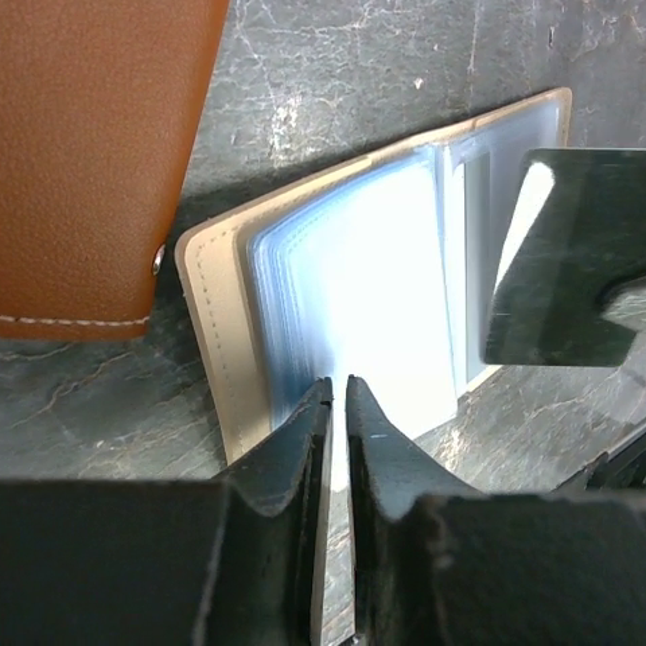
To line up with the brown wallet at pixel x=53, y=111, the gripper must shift left.
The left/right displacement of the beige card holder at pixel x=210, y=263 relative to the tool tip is 2.7 cm to the left.
